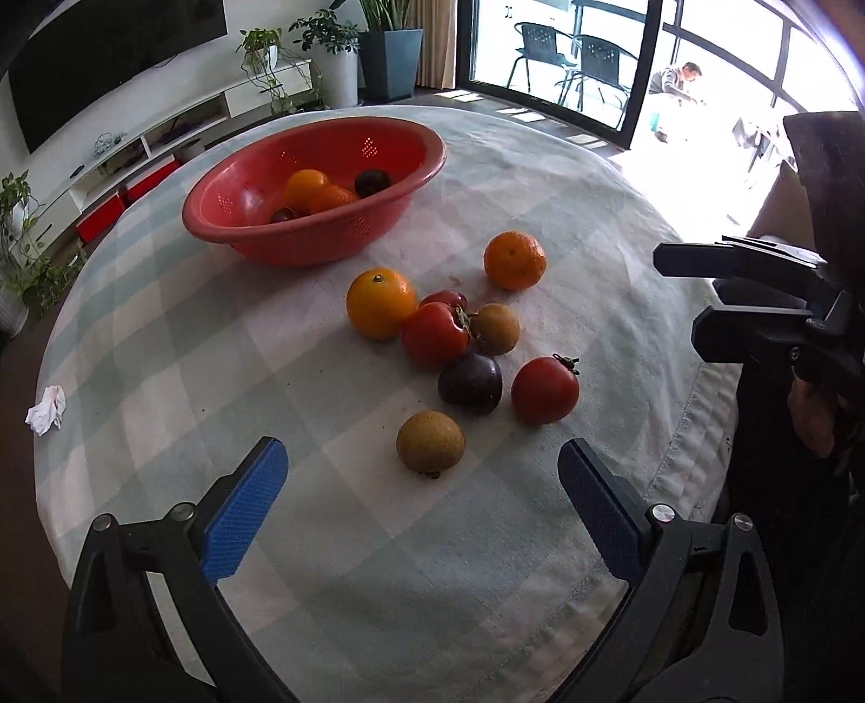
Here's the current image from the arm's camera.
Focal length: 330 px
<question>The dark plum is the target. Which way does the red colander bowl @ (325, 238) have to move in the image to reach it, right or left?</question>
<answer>right</answer>
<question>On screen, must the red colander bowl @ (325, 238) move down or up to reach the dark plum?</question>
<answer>down</answer>
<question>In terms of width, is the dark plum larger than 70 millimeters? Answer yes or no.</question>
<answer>No</answer>
